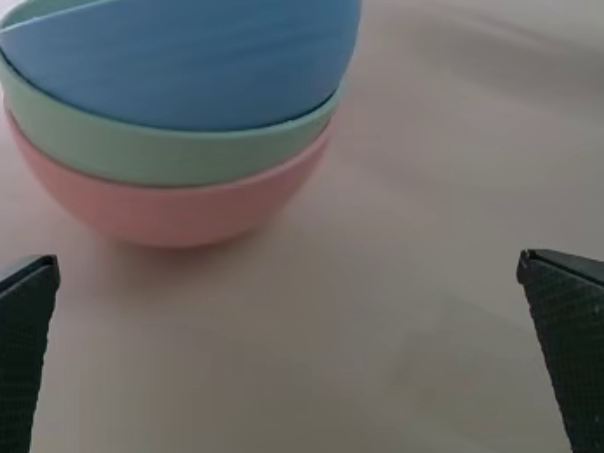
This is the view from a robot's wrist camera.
<question>Give the depth of the pink bowl near x=171, y=201 relative to the camera. Give it in m. Use a full sentence.</question>
<answer>The pink bowl near x=171, y=201 is at a depth of 0.223 m.</answer>
<question>Where along the depth axis is the green bowl near x=164, y=135, counting from the camera? Give it in m. Use a full sentence.</question>
<answer>The distance from the camera to the green bowl near x=164, y=135 is 0.209 m.</answer>
<question>Could you work out the distance between the green bowl near x=164, y=135 and the pink bowl near x=171, y=201? Give it in m. Use a full sentence.</question>
<answer>Measured point to point, the green bowl near x=164, y=135 and the pink bowl near x=171, y=201 are 0.025 m apart.</answer>
